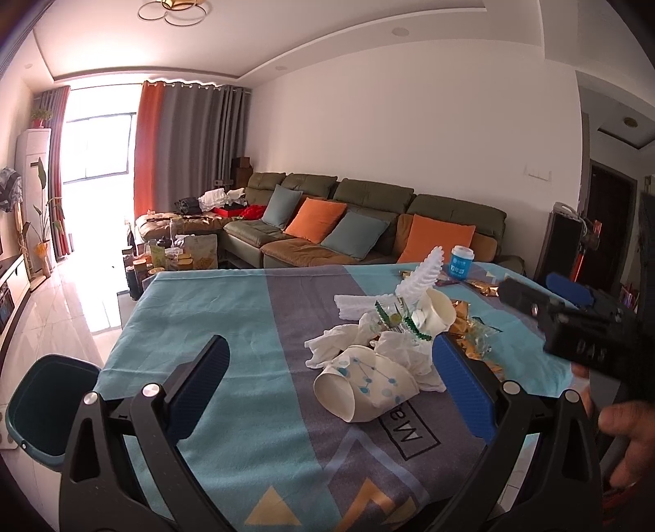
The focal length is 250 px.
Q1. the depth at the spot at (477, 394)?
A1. About 2.6 inches.

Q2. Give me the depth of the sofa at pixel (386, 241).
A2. About 69.3 inches.

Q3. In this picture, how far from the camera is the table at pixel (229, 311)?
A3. About 13.2 inches.

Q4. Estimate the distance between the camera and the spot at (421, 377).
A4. About 9.0 inches.

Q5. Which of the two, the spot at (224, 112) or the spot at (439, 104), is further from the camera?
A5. The spot at (224, 112).

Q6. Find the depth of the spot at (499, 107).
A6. About 50.0 inches.

